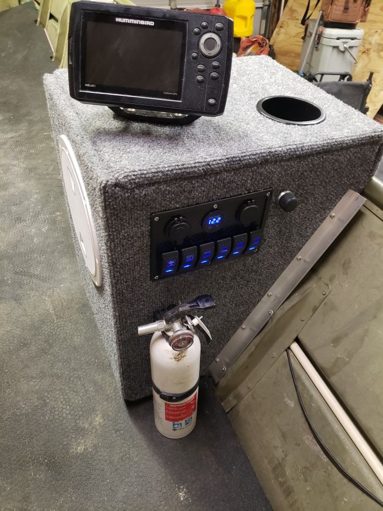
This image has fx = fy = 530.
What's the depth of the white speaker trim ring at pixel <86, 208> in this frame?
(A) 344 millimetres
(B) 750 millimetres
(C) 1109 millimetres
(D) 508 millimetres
B
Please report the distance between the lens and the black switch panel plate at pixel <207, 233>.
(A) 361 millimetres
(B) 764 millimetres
B
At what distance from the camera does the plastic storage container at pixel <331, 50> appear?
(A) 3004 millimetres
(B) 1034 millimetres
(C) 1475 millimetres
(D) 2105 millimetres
D
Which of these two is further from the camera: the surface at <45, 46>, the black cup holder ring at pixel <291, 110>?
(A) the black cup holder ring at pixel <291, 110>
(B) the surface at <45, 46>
B
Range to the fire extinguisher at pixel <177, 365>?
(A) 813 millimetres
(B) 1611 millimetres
A
